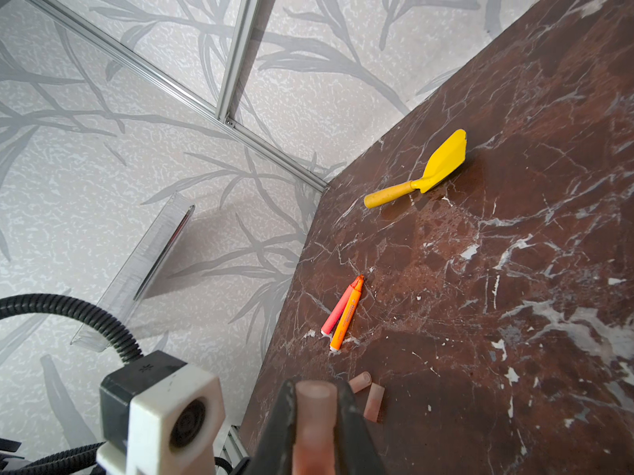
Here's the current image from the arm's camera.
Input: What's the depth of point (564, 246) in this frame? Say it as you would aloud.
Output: two hundred twenty-eight millimetres
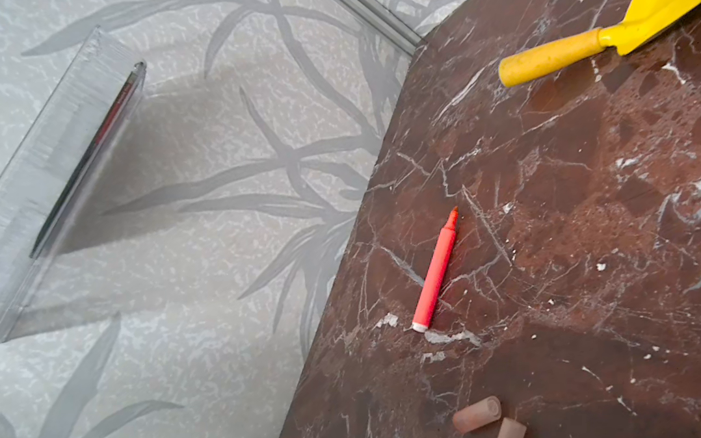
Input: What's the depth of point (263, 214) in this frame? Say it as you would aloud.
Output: seven hundred thirty-nine millimetres
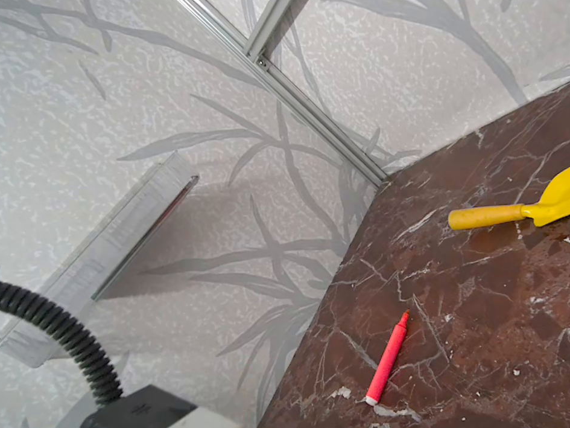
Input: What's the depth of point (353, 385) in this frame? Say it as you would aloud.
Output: five hundred thirty-eight millimetres
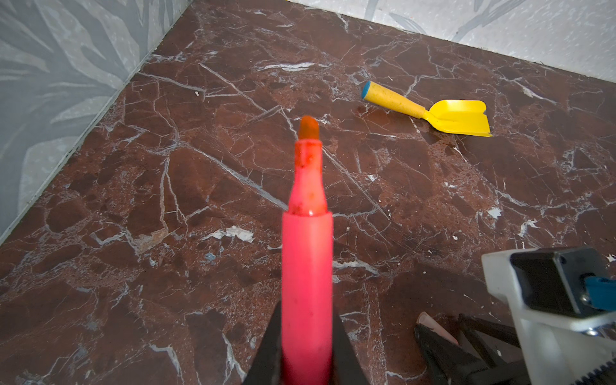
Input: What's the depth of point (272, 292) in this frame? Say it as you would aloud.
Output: two hundred twenty-four millimetres
